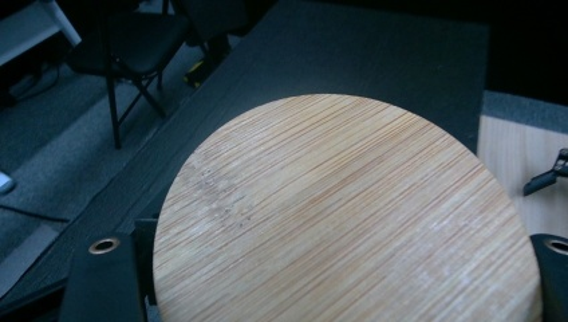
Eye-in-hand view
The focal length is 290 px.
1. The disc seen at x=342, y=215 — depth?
The camera is 69 mm from the disc seen at x=342, y=215.
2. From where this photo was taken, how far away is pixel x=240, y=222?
69 mm or so.
